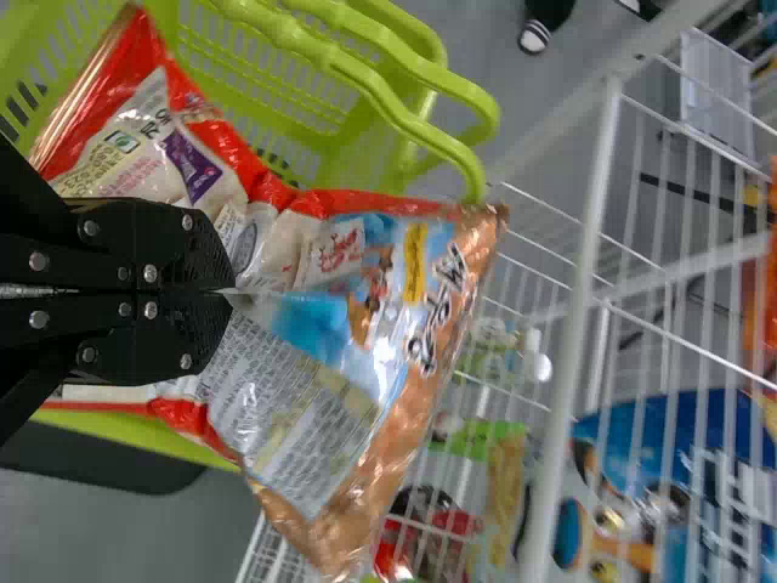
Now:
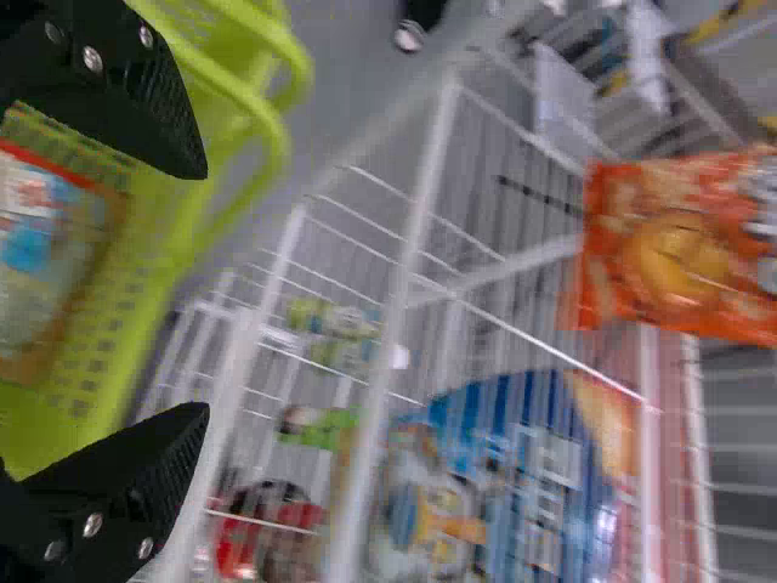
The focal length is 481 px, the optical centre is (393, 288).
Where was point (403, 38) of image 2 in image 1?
[529, 39]
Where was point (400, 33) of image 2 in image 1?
[525, 35]
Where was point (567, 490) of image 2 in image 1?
[762, 525]
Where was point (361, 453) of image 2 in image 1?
[547, 469]
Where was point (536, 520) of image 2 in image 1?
[727, 557]
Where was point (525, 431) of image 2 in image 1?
[707, 456]
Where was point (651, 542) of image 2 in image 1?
out of view
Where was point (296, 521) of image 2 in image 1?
[450, 527]
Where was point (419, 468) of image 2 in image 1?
[580, 485]
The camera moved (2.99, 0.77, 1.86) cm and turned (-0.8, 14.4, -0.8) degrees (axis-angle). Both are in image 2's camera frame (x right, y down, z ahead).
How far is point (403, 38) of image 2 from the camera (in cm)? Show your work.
Same point in image 1: (529, 39)
Lens distortion: small
With the camera's turn undone = (529, 39) rotated by (0.8, -14.4, 0.8) degrees = (409, 41)
Shift in x = 409 − 403 = 6 px, too small to triangulate
Depth ≈ 177.3 cm
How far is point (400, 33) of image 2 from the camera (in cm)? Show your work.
Same point in image 1: (525, 35)
Lens distortion: small
With the camera's turn undone = (525, 35) rotated by (0.8, -14.4, 0.8) degrees = (405, 37)
Shift in x = 405 − 400 = 5 px, too small to triangulate
Depth ≈ 177.4 cm
